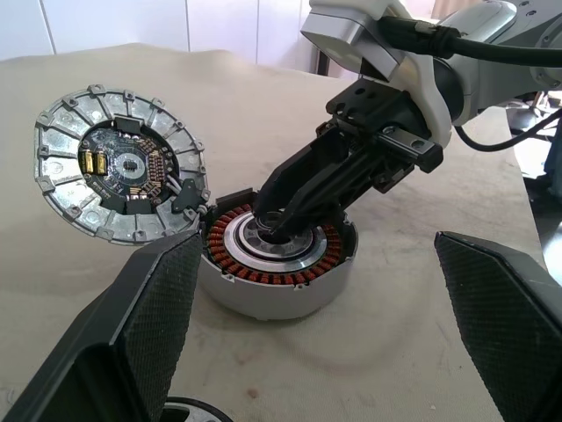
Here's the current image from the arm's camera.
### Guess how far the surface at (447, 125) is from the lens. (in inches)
7.1 inches

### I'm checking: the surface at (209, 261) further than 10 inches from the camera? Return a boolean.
False

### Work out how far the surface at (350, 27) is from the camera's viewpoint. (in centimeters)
14.5 centimeters

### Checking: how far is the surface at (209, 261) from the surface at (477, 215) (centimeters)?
21.5 centimeters

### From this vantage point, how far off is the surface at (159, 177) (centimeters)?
18.3 centimeters

